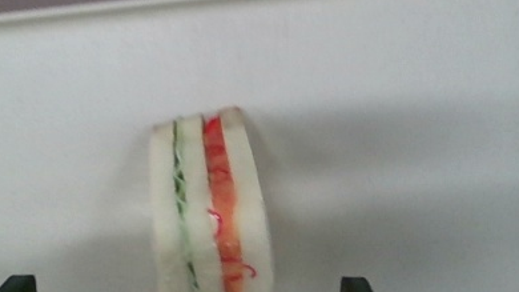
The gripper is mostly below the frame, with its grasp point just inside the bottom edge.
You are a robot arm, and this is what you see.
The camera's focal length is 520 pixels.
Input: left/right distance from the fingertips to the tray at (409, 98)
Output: 4.2 in right.
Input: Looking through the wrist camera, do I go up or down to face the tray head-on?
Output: Up.
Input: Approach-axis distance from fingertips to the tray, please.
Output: 4.6 in.
